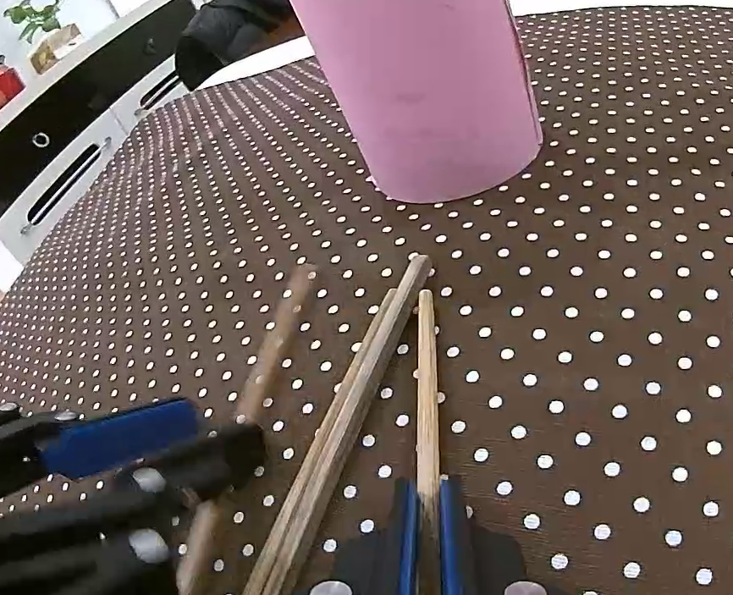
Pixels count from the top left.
Input: Could you check which is nearer to the camera, point <228, 111> or point <164, 252>? Answer in JSON.
Output: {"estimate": "point <164, 252>"}
Input: how far away is point <469, 210> from the camera in this shot
Give it in m. Answer in JSON.
Output: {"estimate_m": 0.197}
Input: Give the depth of point <586, 300> relative to the camera. Give it in m. Answer in JSON.
Output: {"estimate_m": 0.146}
Input: Point <581, 274> — depth? Give it in m. Answer in JSON.
Output: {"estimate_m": 0.153}
Input: Pick the nearer of point <326, 493> and point <104, 382>. Answer in JSON.
Output: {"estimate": "point <326, 493>"}
Input: How far from point <326, 493> is point <228, 111>? Give it in m. Answer in JSON.
Output: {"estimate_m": 0.376}
